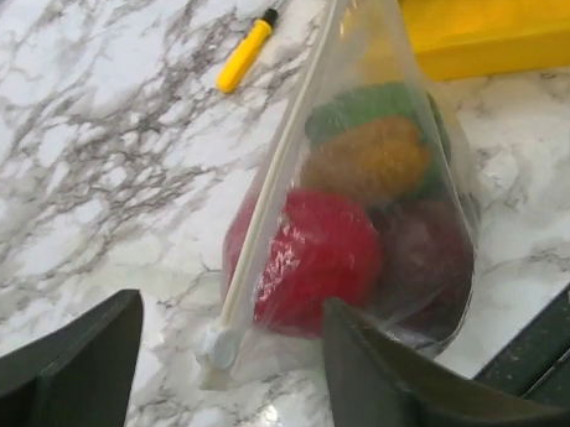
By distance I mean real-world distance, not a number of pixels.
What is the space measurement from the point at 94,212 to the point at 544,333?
1.340 feet

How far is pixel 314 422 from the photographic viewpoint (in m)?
0.363

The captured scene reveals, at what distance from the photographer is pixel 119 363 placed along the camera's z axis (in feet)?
0.389

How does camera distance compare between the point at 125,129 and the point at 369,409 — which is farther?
the point at 125,129

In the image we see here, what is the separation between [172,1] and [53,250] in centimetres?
31.3

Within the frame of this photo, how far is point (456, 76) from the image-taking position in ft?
1.436

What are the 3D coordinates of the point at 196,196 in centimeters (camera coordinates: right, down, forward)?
(-8.5, -1.6, 46.0)

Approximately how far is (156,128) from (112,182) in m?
0.073

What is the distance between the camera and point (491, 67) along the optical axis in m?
0.425

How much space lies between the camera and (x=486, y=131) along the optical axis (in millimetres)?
423

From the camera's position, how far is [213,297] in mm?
417

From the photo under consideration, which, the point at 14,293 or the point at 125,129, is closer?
the point at 14,293

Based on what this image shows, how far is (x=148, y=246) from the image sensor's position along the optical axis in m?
0.451

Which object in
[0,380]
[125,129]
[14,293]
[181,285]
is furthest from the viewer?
[125,129]

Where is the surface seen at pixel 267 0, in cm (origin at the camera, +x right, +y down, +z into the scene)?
(-2.0, -22.7, 53.3)

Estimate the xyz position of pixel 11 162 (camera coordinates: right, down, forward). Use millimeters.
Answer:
(-309, -58, 530)

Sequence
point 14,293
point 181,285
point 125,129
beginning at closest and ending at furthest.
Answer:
point 181,285
point 14,293
point 125,129

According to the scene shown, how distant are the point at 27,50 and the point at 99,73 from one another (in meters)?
0.126

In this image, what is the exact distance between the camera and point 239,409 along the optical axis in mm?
377

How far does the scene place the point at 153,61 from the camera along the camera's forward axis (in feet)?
1.763

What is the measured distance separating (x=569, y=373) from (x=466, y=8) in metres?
0.326

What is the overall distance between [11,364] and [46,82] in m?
0.565

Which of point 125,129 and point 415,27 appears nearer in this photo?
point 415,27
